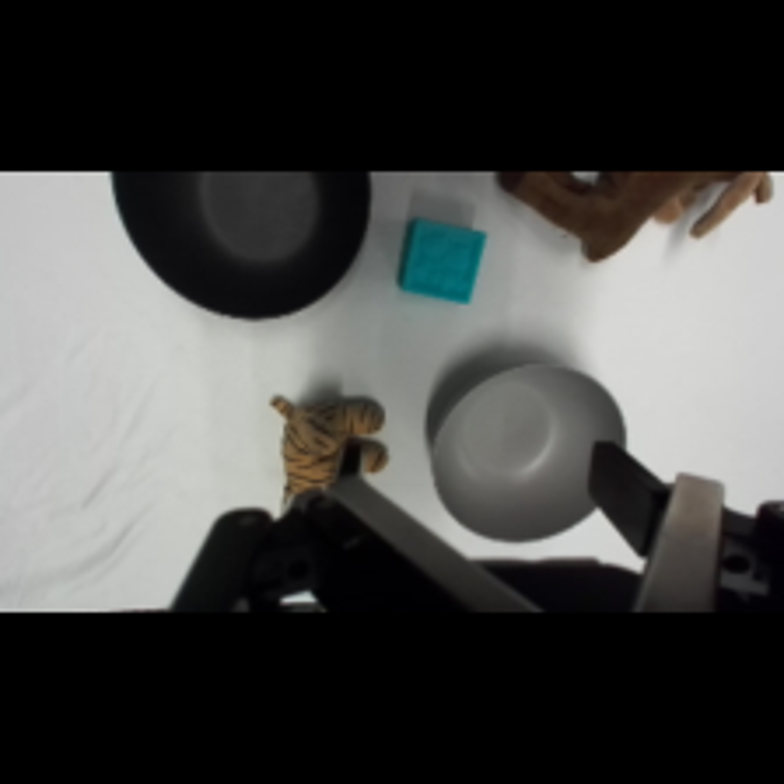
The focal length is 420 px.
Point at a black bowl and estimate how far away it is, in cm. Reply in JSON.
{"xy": [232, 243], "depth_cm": 35.6}
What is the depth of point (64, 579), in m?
0.449
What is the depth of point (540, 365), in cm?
35.5
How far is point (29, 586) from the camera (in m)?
0.448
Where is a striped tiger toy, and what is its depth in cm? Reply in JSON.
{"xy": [316, 439], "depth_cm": 37.4}
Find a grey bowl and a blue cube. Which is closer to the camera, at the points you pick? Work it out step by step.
Grey bowl: at (512, 460), depth ≈ 43.8 cm
Blue cube: at (442, 264), depth ≈ 33.2 cm
Compare the depths: 33.2 < 43.8
Closer to the camera: blue cube
